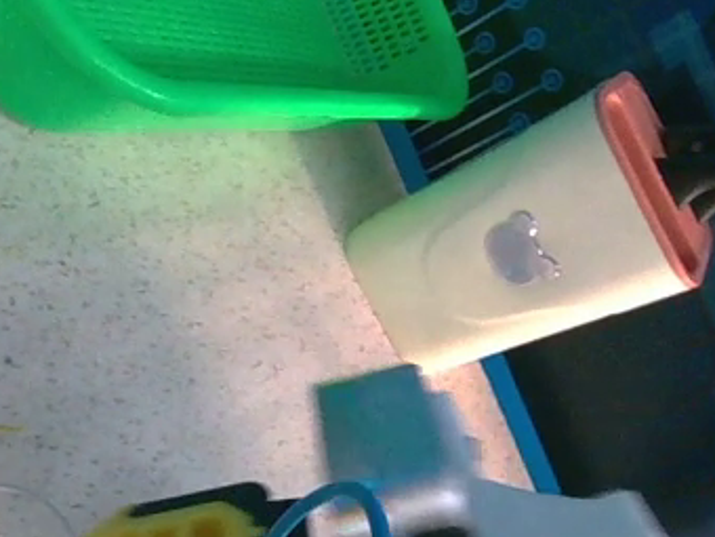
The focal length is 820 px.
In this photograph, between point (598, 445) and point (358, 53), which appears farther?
point (598, 445)

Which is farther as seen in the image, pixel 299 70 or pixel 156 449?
pixel 299 70

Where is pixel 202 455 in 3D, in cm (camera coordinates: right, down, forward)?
(-7.7, 9.4, 41.0)

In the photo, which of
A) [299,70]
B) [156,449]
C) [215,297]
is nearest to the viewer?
[156,449]

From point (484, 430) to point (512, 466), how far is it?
41 mm

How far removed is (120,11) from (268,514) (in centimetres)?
36.0

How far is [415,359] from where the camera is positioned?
57.1cm

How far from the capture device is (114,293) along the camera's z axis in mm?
405

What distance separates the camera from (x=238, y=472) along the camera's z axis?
424mm

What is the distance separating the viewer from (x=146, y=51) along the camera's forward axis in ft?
1.59

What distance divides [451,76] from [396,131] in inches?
5.05

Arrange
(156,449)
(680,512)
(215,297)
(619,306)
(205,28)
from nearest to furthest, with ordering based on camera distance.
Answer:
(156,449)
(215,297)
(619,306)
(205,28)
(680,512)

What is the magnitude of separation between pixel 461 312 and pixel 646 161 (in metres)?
0.15

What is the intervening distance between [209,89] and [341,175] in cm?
25.1

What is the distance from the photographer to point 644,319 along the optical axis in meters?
0.65

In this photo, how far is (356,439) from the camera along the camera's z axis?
152 mm

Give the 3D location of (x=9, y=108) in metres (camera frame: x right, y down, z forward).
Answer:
(-0.164, -0.075, 0.390)

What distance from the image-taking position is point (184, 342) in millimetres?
428

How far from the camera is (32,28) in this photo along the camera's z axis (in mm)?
334

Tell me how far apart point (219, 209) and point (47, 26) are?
18.9 cm

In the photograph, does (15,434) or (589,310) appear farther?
(589,310)

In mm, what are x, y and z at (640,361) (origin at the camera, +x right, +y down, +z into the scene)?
(228, 75, 653)

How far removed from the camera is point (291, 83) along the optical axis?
0.59 meters
